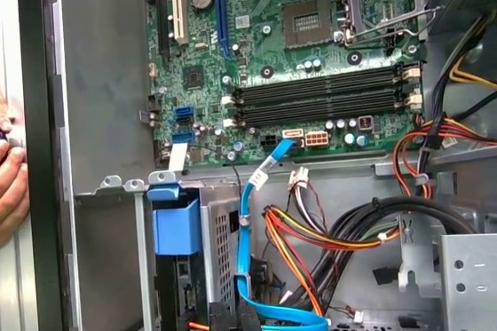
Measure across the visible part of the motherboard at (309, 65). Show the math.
Actual span ~ 24.0 cm
Edge pixels: (149, 65), (420, 65)
Span in pixels = 420 - 149 = 271 px
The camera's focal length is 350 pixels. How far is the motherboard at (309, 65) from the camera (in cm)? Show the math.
Depth = focal length * actual span / span in pixels = 350 * 24.0 / 271 = 31.0 cm
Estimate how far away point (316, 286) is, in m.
0.258
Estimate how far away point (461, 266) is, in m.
0.150
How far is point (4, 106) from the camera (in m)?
0.425
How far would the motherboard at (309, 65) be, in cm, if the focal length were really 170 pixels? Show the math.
Depth = focal length * actual span / span in pixels = 170 * 24.0 / 271 = 15.1 cm
